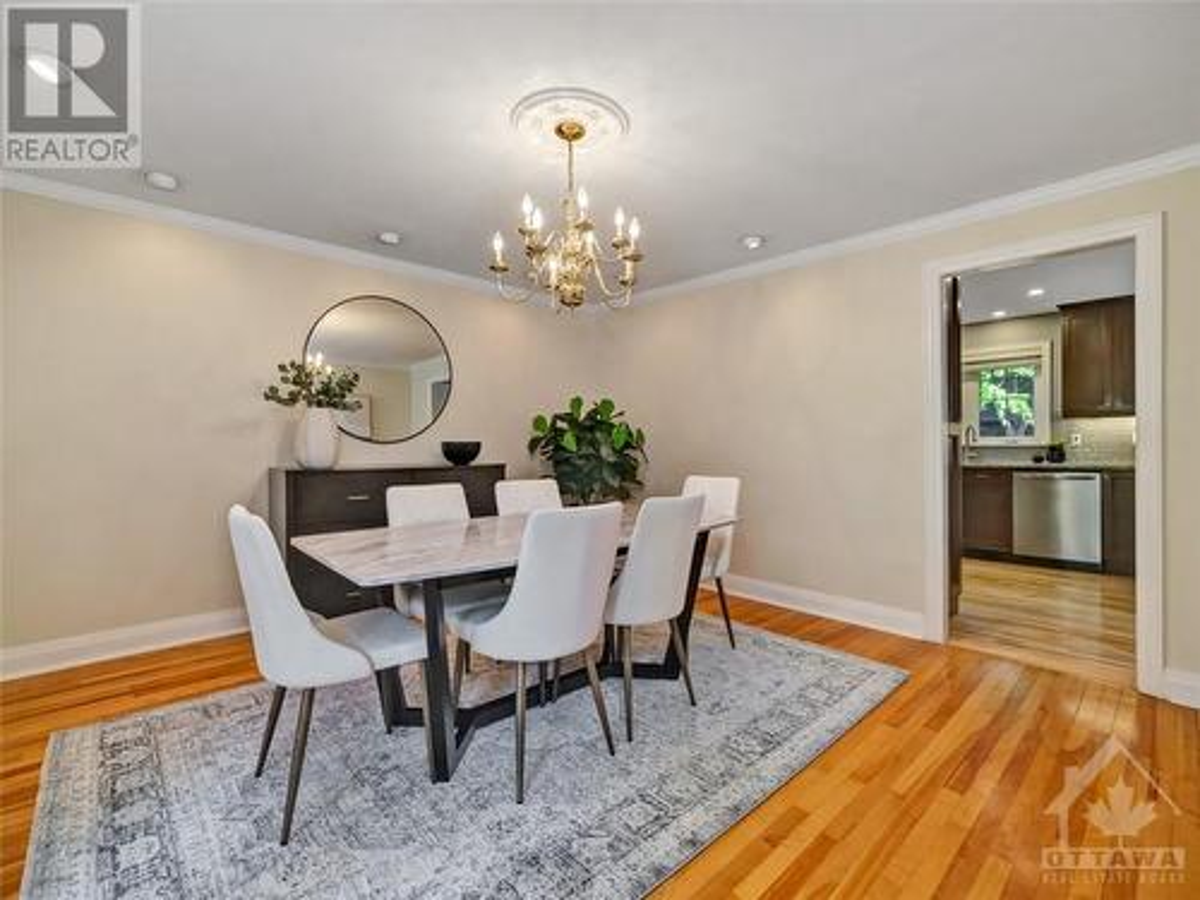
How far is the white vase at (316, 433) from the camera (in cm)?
325.6
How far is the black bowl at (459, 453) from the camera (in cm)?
395.5
